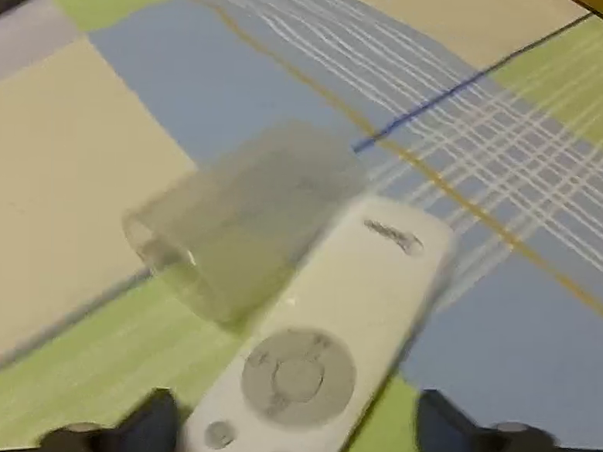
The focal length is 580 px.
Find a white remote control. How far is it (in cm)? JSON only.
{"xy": [267, 432], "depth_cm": 15.0}
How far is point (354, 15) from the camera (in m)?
0.297
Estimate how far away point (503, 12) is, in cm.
30.0
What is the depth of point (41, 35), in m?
0.303
